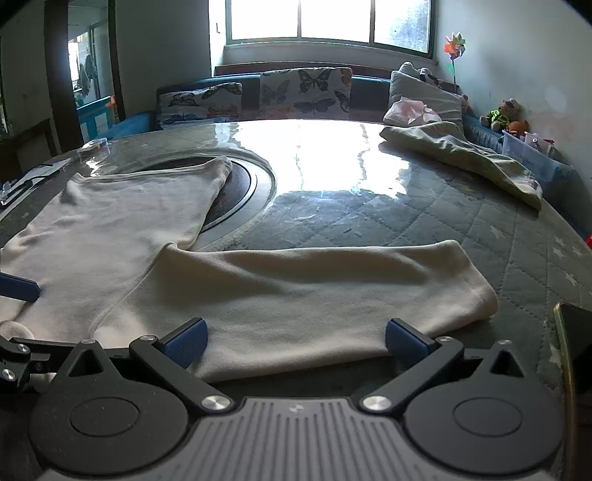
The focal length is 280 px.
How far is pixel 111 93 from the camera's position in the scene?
273.4 centimetres

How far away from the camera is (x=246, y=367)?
0.443 feet

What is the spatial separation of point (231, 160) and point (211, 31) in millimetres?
1969

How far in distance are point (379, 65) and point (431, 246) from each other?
2660 millimetres

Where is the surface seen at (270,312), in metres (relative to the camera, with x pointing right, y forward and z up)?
(-0.016, 0.167, -0.033)

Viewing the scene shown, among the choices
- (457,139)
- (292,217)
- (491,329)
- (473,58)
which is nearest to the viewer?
(491,329)

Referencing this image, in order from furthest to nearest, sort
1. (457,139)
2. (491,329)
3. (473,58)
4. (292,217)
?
(473,58) > (457,139) > (292,217) > (491,329)

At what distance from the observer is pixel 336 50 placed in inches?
77.35

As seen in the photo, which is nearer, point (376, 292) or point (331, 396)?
point (331, 396)

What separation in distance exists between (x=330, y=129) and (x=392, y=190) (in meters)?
0.28

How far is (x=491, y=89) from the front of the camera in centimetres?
138.8

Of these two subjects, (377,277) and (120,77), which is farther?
(120,77)

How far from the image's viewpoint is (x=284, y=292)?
0.18 m

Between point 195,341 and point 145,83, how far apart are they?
228.6 centimetres

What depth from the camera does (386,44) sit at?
6.584 ft

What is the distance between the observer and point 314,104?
1580 millimetres

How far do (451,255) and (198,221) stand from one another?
0.726 feet

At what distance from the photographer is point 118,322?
146 mm

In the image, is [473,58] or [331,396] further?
[473,58]

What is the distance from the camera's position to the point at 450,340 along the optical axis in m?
0.08

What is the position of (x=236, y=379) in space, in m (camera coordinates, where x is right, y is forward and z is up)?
(-0.032, 0.135, -0.066)

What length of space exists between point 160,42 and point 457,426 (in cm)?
235.8

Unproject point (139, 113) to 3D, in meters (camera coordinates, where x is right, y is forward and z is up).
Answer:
(-1.151, 1.576, 1.059)
